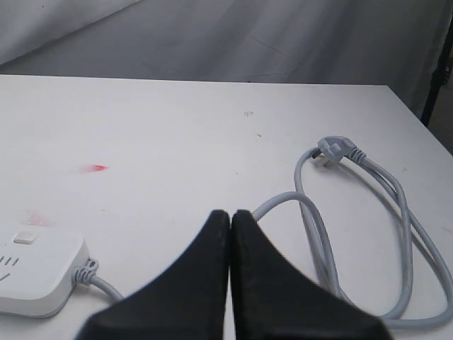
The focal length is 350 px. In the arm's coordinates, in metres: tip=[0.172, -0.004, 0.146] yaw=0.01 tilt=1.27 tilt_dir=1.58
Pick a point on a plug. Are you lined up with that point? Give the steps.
Plug: pixel (333, 149)
Spot straight below the gripper: below the picture
Error right in the picture ≈ 0.136 m
Error up in the picture ≈ 0.272 m
Picture right, in the arm's axes = (cos(yaw), sin(yaw)) = (cos(0.01), sin(0.01)) = (1.000, 0.010)
Picture up, in the arm's axes = (-sin(yaw), cos(yaw)) = (-0.010, 1.000)
Move = error right · picture right + error up · picture up = 0.136 · (1.000, 0.010) + 0.272 · (-0.010, 1.000) = (0.133, 0.273) m
Target = tip + move = (0.172, -0.004) + (0.133, 0.273) = (0.305, 0.269) m
Length of the move = √(0.133² + 0.273²) = 0.304 m
Lined up (within 0.02 m)? 0.304 ≥ 0.02, so no
